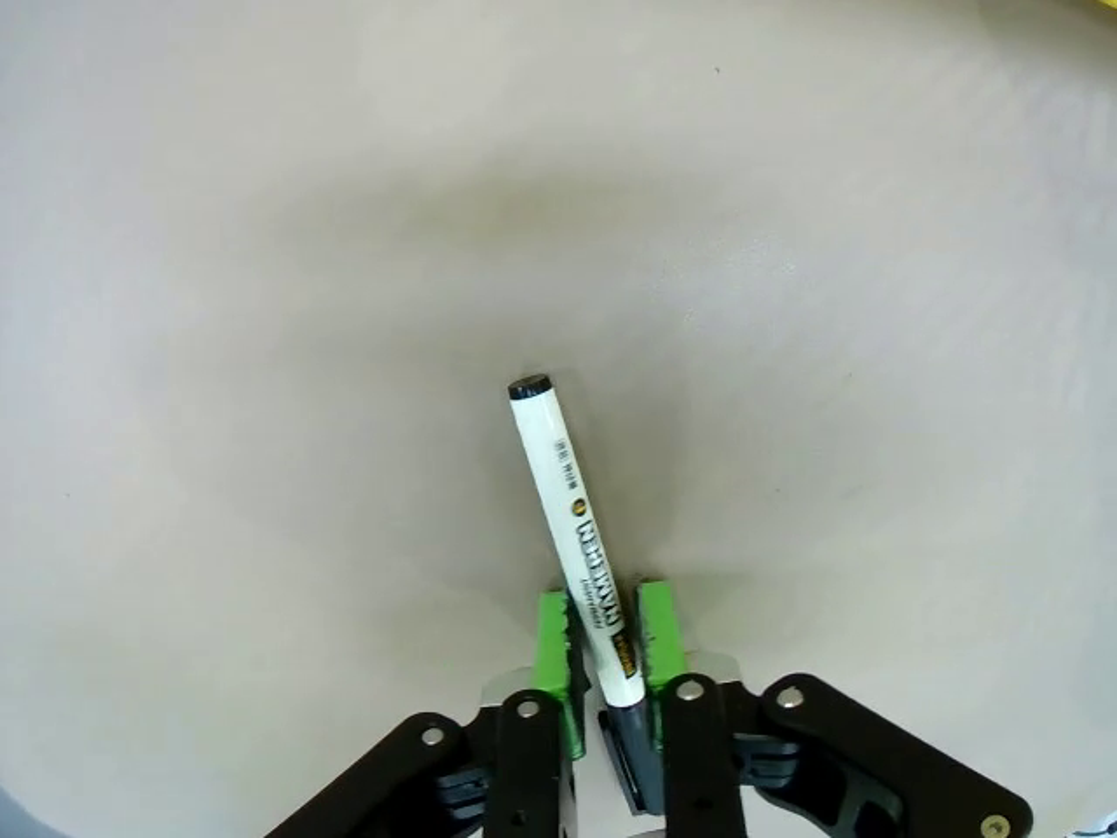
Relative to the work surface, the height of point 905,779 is 0.079 m.
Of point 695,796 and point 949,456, point 695,796 is higher.
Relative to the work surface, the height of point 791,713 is 0.060 m.
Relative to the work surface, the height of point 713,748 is 0.067 m.
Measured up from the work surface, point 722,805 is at 0.078 m.
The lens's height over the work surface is 0.135 m.
